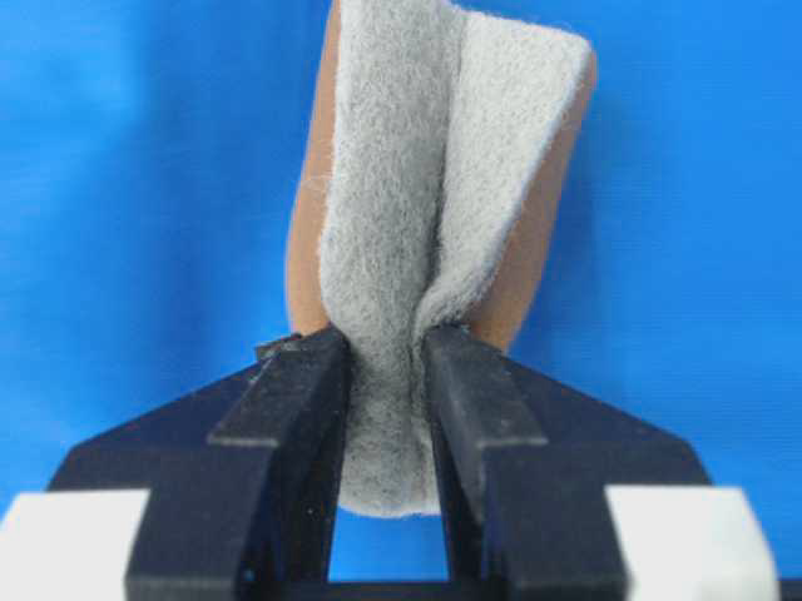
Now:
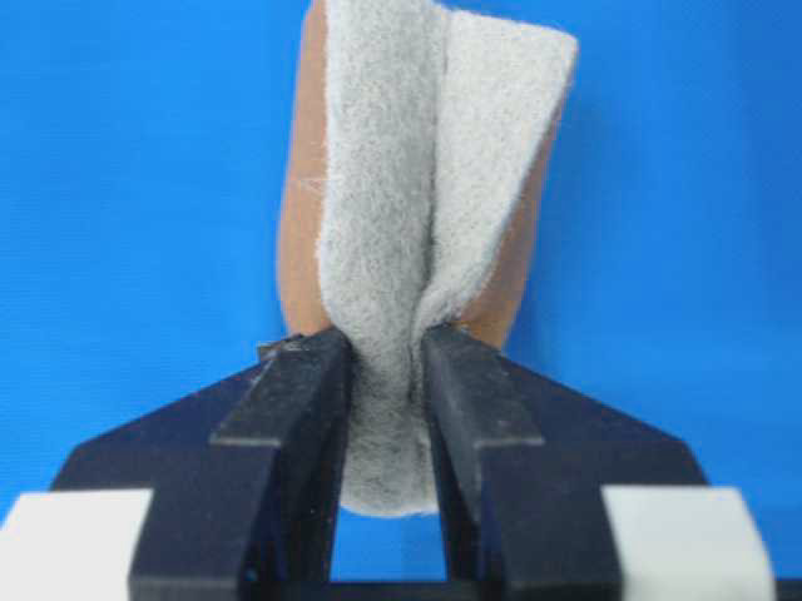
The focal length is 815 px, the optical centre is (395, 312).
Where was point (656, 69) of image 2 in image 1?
out of view
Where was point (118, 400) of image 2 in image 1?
hidden
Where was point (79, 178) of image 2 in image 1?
hidden
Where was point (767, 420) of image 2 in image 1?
out of view
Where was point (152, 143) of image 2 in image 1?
hidden
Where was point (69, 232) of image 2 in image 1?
hidden
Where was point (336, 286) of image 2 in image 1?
moved
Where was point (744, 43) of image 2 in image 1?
out of view
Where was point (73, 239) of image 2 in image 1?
hidden
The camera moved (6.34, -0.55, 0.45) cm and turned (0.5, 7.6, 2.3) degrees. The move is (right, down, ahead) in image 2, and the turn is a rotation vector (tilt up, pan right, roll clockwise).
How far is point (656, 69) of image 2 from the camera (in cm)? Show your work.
Match in image 1: out of view, so can't triangulate
Depth by eye: about 19.8 cm
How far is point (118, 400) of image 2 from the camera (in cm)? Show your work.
Match in image 1: hidden, so can't triangulate
Depth by eye: about 18.3 cm
